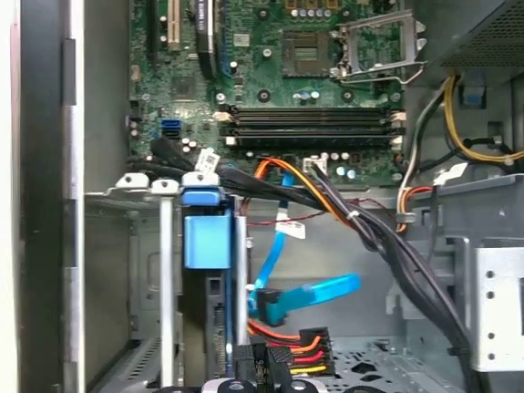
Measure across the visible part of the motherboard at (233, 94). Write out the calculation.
Real span ≈ 24.2 cm
Edge pixels: (130, 94), (402, 94)
Apparent span = 402 - 130 = 272 px
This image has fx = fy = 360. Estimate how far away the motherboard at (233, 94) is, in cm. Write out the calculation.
Depth = focal length × real span / apparent span = 360 × 24.2 / 272 = 32.0 cm
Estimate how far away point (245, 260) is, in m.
0.193
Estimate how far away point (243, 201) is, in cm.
27.2
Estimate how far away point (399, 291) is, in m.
0.278
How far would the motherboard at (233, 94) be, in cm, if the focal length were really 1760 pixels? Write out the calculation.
Depth = focal length × real span / apparent span = 1760 × 24.2 / 272 = 156.6 cm
